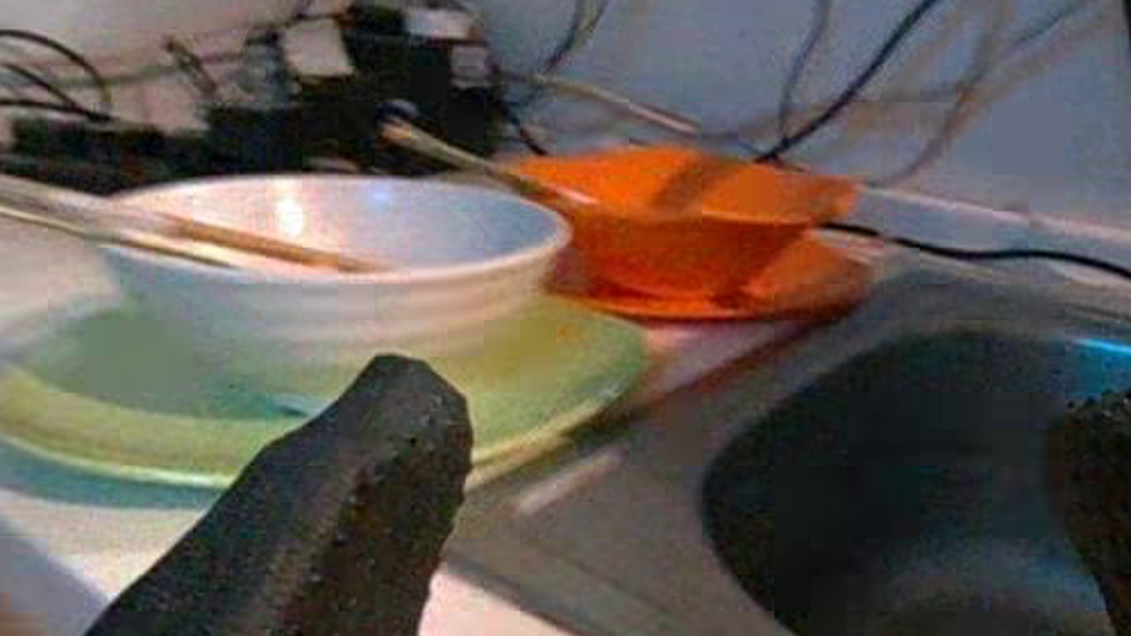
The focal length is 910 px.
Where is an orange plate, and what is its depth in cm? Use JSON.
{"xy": [809, 278], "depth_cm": 49.3}
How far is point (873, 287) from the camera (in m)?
0.55
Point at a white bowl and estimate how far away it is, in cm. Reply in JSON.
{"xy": [457, 226], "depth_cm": 39.0}
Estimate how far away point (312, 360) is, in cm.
28.7
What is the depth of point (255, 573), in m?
0.06
